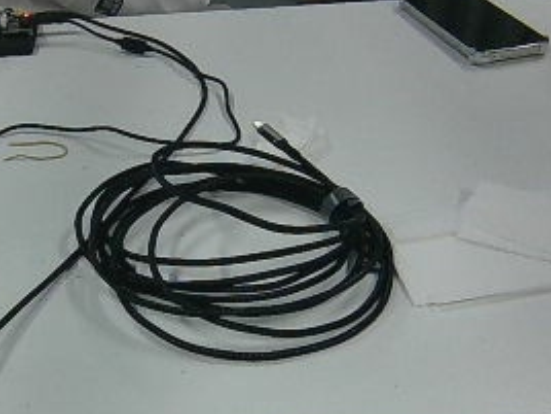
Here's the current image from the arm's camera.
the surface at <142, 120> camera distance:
85.9 cm.
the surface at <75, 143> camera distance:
82.6 cm.
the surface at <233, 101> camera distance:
88.6 cm.
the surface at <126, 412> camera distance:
55.8 cm.
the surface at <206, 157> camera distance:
80.1 cm.
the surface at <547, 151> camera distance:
81.1 cm.
